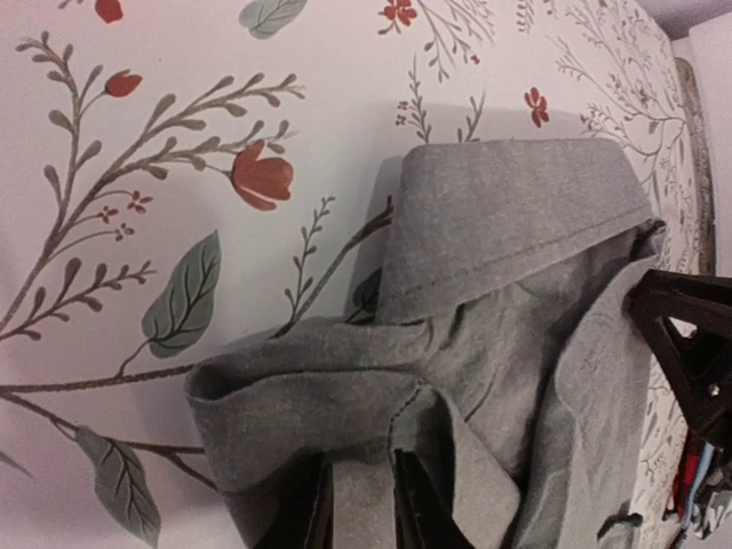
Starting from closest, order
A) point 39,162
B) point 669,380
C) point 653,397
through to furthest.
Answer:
point 39,162, point 669,380, point 653,397

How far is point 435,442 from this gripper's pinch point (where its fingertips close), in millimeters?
21

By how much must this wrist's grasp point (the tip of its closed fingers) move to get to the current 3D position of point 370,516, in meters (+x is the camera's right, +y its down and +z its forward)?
(0.002, 0.018, 0.002)

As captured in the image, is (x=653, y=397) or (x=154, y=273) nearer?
(x=154, y=273)

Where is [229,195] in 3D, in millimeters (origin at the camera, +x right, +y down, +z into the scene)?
(-31, -18, 88)

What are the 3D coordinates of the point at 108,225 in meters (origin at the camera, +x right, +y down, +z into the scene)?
(-0.057, -0.010, 0.074)

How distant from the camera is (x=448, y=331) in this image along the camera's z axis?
0.101 meters

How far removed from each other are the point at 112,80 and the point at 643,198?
8.49 inches

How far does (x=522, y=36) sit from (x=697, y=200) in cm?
27.9

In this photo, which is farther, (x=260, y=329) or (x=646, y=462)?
(x=646, y=462)

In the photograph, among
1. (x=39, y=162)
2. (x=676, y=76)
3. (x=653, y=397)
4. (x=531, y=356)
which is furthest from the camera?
(x=676, y=76)

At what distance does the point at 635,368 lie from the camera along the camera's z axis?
0.167 m

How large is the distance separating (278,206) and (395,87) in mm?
51

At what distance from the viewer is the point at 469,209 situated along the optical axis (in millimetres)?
95

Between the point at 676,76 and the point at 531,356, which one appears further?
the point at 676,76

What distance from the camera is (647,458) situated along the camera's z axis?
0.774 feet

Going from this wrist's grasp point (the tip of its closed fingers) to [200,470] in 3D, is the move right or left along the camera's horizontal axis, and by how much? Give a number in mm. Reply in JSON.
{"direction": "left", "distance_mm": 42}

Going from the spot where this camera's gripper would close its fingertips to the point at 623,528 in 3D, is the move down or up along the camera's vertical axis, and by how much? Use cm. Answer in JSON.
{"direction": "down", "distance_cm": 12.9}

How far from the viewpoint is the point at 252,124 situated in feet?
0.292

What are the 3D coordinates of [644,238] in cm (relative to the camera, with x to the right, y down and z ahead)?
(14.1, -1.6, 16.0)

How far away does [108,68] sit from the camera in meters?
0.071

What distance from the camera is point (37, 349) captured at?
6.6 centimetres

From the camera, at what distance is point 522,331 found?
121 mm

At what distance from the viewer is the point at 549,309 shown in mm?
130

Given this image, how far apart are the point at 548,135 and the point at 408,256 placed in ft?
0.335

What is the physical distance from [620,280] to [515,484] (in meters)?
0.094
